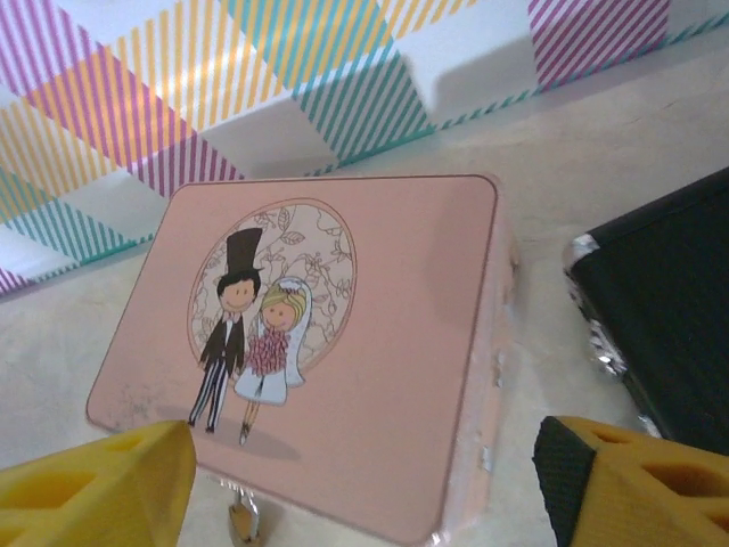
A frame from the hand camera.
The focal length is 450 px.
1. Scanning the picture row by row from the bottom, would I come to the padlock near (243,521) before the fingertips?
yes
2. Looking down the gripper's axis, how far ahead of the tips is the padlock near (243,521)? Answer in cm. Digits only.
11.8
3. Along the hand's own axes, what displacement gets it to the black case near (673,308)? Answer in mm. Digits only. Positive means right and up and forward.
(+130, -22, +94)
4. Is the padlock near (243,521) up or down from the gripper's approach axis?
down
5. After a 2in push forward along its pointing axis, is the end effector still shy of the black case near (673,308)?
yes
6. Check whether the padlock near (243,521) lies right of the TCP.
no
